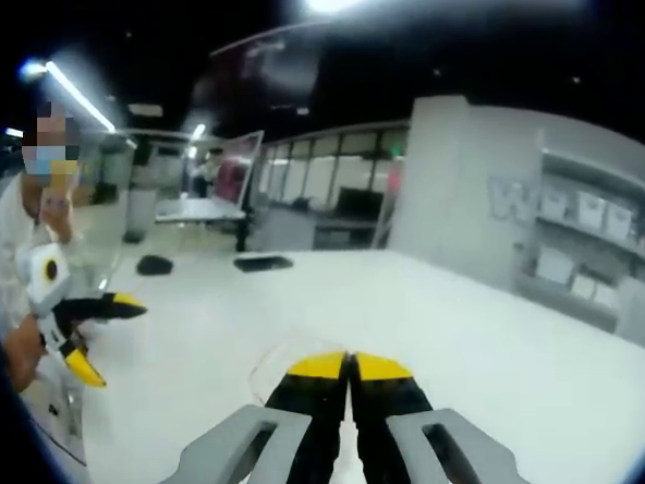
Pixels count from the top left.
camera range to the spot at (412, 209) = 276cm
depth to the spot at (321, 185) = 468cm
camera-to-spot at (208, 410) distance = 17cm
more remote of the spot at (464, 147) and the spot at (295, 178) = the spot at (295, 178)
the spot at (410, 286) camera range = 69cm
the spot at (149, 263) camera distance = 44cm
